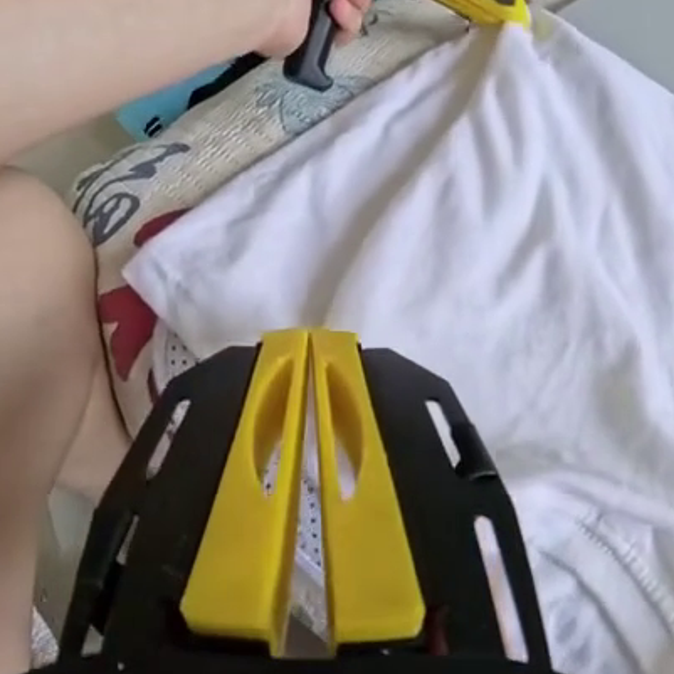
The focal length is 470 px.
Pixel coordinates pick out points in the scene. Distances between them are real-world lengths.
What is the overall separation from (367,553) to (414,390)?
0.038 metres

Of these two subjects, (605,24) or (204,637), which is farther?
(605,24)

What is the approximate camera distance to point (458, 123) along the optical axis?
0.882 feet

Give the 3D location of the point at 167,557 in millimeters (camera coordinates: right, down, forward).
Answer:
(-25, 33, 64)

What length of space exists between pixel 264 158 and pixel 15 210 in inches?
6.36

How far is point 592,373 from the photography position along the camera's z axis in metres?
0.210

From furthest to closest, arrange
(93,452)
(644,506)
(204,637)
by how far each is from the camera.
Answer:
(93,452)
(644,506)
(204,637)

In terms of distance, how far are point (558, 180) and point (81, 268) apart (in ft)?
0.994

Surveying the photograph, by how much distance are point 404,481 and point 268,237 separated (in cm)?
19.1

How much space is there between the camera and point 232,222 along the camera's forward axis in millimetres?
252

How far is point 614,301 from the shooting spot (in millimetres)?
223

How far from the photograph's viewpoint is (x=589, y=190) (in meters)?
0.249

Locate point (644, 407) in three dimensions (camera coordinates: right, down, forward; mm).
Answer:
(150, 34, 202)

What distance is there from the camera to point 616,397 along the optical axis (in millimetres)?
205

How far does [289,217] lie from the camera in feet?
0.831

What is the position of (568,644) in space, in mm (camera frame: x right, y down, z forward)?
(104, 133, 169)

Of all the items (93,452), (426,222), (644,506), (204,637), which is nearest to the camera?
(204,637)

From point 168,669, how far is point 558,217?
264mm

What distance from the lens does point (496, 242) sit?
237mm

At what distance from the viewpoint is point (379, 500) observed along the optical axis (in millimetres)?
75

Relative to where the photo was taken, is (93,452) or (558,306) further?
(93,452)

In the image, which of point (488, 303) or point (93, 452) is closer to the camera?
point (488, 303)

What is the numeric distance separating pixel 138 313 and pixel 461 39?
1.025ft
